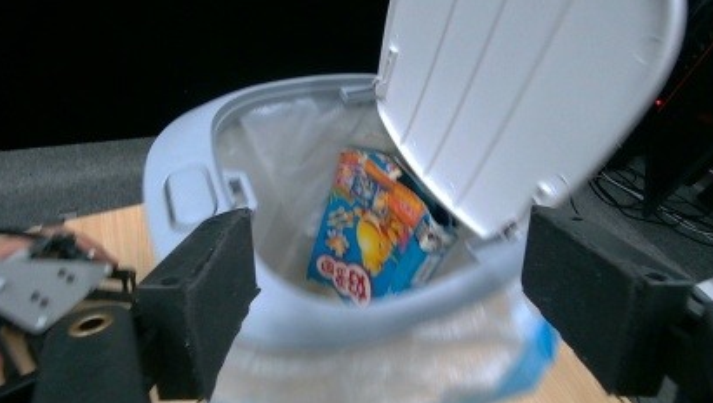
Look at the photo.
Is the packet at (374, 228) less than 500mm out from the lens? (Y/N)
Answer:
Y
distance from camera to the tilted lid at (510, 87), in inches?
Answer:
approx. 7.2in
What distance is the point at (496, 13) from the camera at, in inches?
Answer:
approx. 7.2in
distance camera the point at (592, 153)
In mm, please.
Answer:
approx. 153mm
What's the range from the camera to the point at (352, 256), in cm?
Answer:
approx. 34.8cm
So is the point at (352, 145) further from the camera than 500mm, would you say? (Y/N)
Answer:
N
